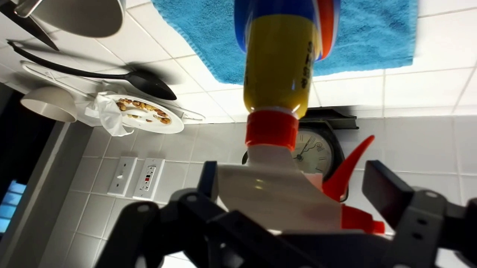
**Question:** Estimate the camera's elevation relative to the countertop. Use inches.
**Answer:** 11.2 in.

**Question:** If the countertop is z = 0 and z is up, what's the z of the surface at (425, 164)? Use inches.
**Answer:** 3.7 in.

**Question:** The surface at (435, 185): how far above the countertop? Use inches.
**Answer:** 5.1 in.

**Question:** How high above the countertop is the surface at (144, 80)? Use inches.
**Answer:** 0.9 in.

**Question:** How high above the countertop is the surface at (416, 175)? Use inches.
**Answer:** 4.5 in.

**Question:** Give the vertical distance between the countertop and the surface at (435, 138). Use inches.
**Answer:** 1.7 in.

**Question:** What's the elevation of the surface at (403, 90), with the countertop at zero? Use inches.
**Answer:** 0.0 in.

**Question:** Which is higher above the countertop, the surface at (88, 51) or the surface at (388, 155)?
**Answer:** The surface at (388, 155).

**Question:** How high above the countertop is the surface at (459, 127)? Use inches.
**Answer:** 0.8 in.

